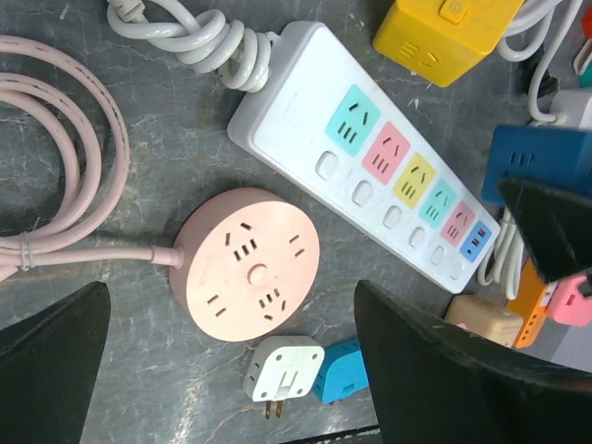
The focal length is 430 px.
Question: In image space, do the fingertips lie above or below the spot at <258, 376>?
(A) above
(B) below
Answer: (A)

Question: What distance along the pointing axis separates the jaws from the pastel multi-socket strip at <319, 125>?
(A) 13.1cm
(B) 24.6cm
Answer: (A)

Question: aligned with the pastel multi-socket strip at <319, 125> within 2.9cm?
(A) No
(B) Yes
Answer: (A)

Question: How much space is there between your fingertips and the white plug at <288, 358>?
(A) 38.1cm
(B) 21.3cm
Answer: (B)

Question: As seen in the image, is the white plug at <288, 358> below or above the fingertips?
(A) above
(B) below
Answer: (B)

